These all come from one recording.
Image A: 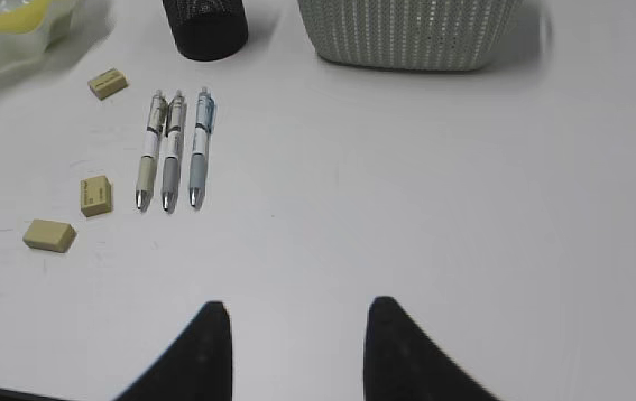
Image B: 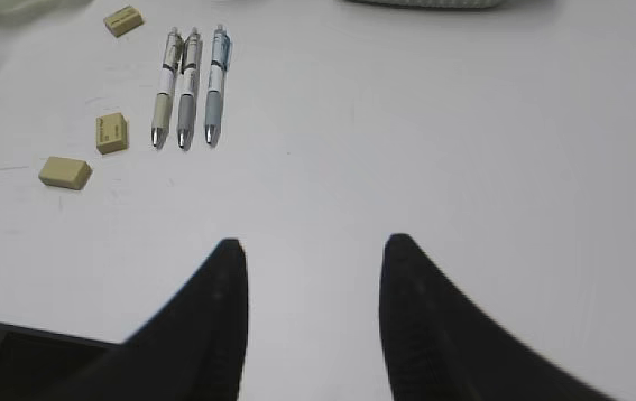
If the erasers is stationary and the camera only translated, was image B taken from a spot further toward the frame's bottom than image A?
Yes.
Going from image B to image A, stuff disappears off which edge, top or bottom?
Bottom.
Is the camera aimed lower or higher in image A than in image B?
Higher.
